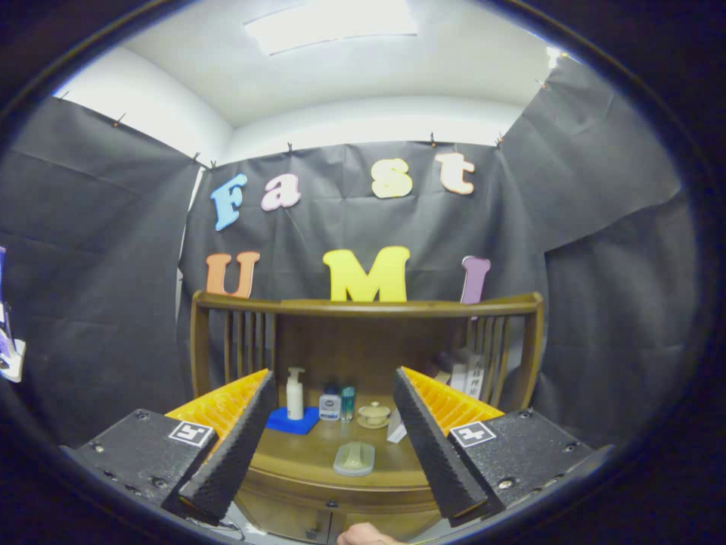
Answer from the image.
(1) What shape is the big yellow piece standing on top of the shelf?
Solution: It is shaped like a capital letter M.
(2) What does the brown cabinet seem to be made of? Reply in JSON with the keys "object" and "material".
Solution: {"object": "brown cabinet", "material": "wood"}
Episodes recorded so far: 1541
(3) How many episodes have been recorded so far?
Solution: So far, 1541 episodes have been recorded.
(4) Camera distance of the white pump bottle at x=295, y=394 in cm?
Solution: 53.0 cm
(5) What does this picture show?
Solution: A gripper with two orange-and-black fingers faces a wooden cabinet holding bottles and small containers, with colourful letters spelling "Fast UMI" above it and dark sheets on the walls.
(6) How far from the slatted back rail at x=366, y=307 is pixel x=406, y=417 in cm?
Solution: 19.1 cm
